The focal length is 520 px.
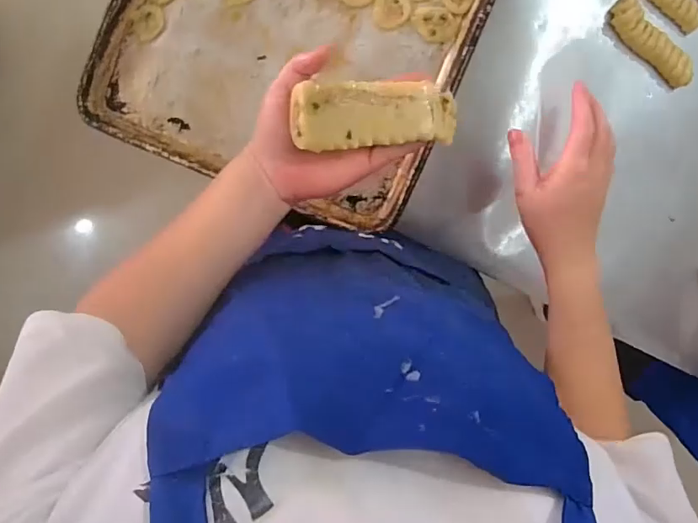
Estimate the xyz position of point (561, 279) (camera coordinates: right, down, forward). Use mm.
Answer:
(177, 17, 408)

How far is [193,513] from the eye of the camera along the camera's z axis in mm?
184

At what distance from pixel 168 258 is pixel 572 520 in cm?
30.4

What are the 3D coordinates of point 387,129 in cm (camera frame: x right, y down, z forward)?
(2.9, -10.2, 39.0)

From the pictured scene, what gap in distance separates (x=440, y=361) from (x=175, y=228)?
0.714ft

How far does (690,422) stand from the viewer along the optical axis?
654mm

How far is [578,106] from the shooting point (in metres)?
0.399

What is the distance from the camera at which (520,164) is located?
41.7cm

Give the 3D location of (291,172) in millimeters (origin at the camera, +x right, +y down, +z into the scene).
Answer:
(-45, -69, 397)

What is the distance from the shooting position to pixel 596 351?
40.6 centimetres

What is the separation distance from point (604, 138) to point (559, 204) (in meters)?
0.078

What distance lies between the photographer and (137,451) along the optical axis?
0.721ft

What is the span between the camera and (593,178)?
0.394 metres

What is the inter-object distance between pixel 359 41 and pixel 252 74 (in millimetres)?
126

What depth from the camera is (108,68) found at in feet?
1.756

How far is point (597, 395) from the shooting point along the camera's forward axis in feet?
1.320
